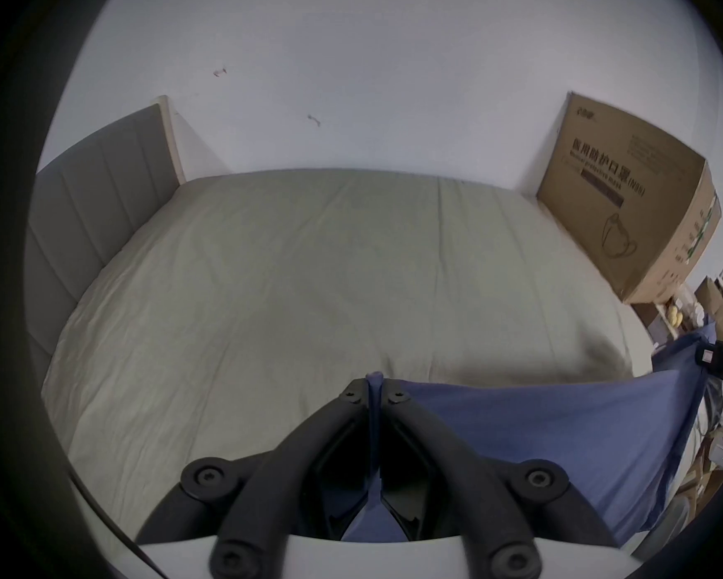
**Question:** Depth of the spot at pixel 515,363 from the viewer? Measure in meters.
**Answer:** ~0.298 meters

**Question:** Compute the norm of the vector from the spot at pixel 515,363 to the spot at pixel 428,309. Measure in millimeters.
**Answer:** ~165 millimeters

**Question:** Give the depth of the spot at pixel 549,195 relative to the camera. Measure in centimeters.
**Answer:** ~70.0 centimeters

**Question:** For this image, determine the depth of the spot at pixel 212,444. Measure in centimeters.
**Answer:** ~21.2 centimeters

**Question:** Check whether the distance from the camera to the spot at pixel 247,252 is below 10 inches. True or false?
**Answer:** false

